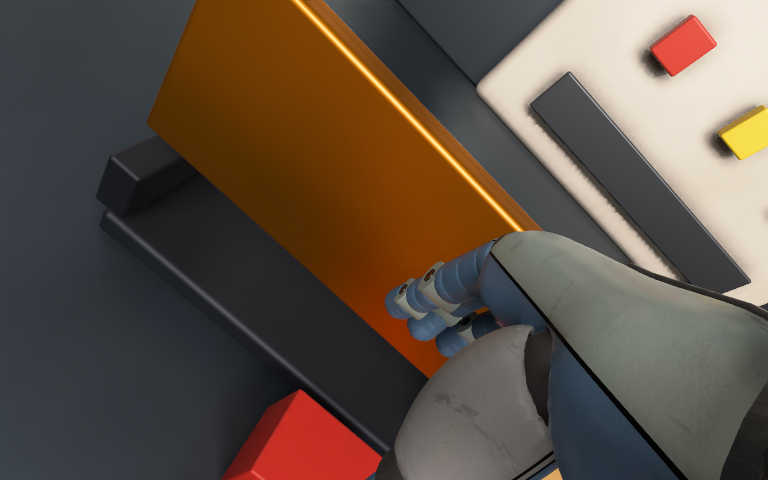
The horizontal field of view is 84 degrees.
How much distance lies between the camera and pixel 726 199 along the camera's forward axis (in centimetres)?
91.9

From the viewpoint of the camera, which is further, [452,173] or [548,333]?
[452,173]

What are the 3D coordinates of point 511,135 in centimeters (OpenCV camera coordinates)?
(29.8, -24.4, 100.5)

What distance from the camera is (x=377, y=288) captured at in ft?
0.835

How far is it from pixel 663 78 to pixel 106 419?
3.322 ft

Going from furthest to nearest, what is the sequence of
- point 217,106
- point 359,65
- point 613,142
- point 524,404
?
point 613,142, point 217,106, point 359,65, point 524,404

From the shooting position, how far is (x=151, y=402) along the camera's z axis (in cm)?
27.7

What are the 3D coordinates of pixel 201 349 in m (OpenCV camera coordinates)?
(-0.133, 0.080, 0.314)

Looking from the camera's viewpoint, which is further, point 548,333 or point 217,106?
point 217,106

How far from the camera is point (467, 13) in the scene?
93.0 cm

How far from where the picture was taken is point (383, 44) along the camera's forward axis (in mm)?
806

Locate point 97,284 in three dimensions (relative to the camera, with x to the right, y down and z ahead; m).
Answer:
(-0.195, 0.030, 0.293)

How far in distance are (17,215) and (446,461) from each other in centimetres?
33.2

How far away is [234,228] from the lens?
1.166ft

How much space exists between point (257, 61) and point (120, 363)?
0.695 feet

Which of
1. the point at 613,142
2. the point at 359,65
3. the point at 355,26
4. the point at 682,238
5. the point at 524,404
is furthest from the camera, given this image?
the point at 682,238

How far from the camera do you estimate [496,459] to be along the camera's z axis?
72mm

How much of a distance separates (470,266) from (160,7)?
51.2 cm

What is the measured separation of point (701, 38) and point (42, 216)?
38.53 inches

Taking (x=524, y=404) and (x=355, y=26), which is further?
(x=355, y=26)

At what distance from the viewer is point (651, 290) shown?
68 millimetres

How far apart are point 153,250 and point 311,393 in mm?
156

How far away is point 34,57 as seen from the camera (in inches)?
13.72
